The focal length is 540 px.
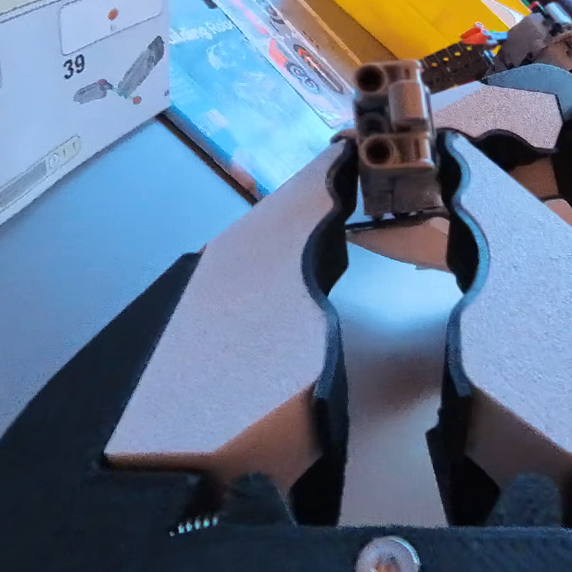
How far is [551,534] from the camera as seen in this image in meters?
0.053

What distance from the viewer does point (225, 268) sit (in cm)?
9.6

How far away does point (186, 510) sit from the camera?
69 millimetres

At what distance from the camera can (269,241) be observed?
100mm

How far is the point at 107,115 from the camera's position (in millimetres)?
246

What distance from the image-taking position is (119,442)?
7.5cm

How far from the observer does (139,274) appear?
0.238 metres

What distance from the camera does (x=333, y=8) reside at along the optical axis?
50.1 cm

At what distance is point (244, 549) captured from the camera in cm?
5.9
